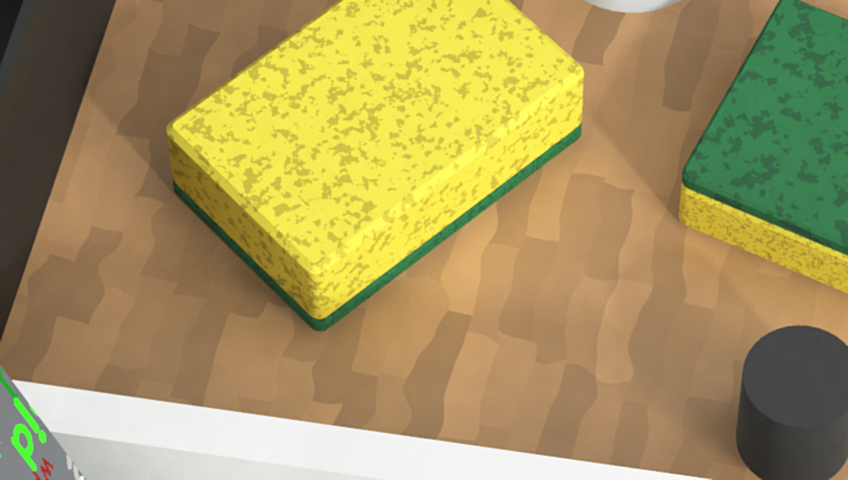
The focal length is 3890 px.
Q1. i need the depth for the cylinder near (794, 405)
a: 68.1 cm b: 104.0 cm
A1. b

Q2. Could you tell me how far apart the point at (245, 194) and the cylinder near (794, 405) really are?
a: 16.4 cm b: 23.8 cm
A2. a

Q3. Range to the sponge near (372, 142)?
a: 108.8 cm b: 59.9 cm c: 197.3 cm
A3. a

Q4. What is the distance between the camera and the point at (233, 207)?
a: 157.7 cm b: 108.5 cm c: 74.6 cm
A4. b

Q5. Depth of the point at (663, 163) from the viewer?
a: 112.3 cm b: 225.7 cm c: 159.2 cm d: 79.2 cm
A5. a

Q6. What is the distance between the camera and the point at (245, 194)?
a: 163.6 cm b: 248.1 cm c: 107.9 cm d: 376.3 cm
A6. c

